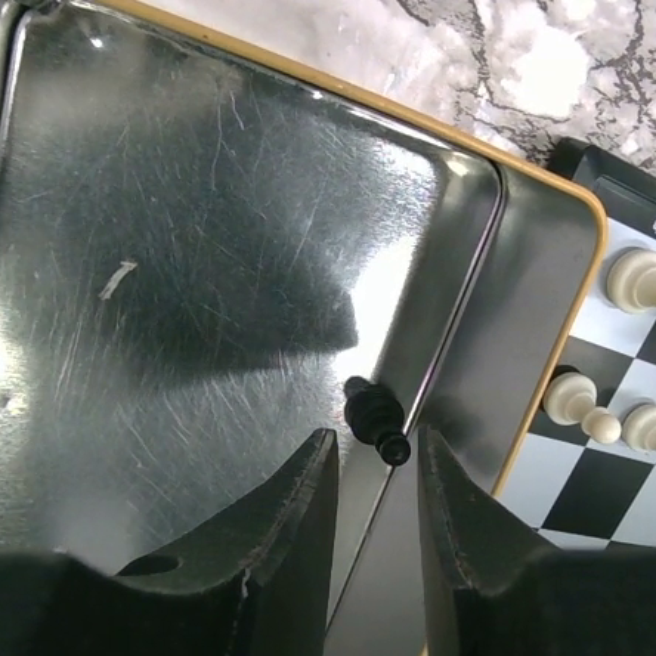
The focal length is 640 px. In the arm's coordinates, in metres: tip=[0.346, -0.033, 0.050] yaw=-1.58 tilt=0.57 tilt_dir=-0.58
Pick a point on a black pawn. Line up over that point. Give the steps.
Black pawn: pixel (373, 410)
Where the gripper would land: (347, 396)
Error right in the image ≈ 0.005 m
Error up in the image ≈ -0.002 m
Image right, in the arm's axes = (cos(yaw), sin(yaw)) = (cos(-1.58), sin(-1.58)) = (-0.009, -1.000)
Image up, in the arm's axes = (-sin(yaw), cos(yaw)) = (1.000, -0.009)
Move = error right × image right + error up × image up = 0.005 × (-0.009, -1.000) + (-0.002) × (1.000, -0.009) = (-0.002, -0.005) m
New position = tip + move = (0.346, -0.033) + (-0.002, -0.005) = (0.344, -0.038) m
Distance to move = √((-0.002)² + (-0.005)²) = 0.005 m
Already lined up (within 0.02 m)? 0.005 < 0.02, so yes
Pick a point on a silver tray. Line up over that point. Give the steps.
Silver tray: pixel (207, 237)
Where the gripper would land: (347, 396)
Error right in the image ≈ -0.031 m
Error up in the image ≈ 0.044 m
Image right, in the arm's axes = (cos(yaw), sin(yaw)) = (cos(-1.58), sin(-1.58)) = (-0.009, -1.000)
Image up, in the arm's axes = (-sin(yaw), cos(yaw)) = (1.000, -0.009)
Move = error right × image right + error up × image up = -0.031 × (-0.009, -1.000) + 0.044 × (1.000, -0.009) = (0.044, 0.031) m
New position = tip + move = (0.346, -0.033) + (0.044, 0.031) = (0.390, -0.002) m
Distance to move = √(0.044² + 0.031²) = 0.054 m
Already lined up (within 0.02 m)? 0.054 ≥ 0.02, so no
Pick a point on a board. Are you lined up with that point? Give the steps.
Board: pixel (599, 495)
Where the gripper would land: (347, 396)
Error right in the image ≈ 0.081 m
Error up in the image ≈ -0.047 m
Image right, in the arm's axes = (cos(yaw), sin(yaw)) = (cos(-1.58), sin(-1.58)) = (-0.009, -1.000)
Image up, in the arm's axes = (-sin(yaw), cos(yaw)) = (1.000, -0.009)
Move = error right × image right + error up × image up = 0.081 × (-0.009, -1.000) + (-0.047) × (1.000, -0.009) = (-0.048, -0.081) m
New position = tip + move = (0.346, -0.033) + (-0.048, -0.081) = (0.298, -0.114) m
Distance to move = √((-0.048)² + (-0.081)²) = 0.094 m
Lined up (within 0.02 m)? 0.094 ≥ 0.02, so no
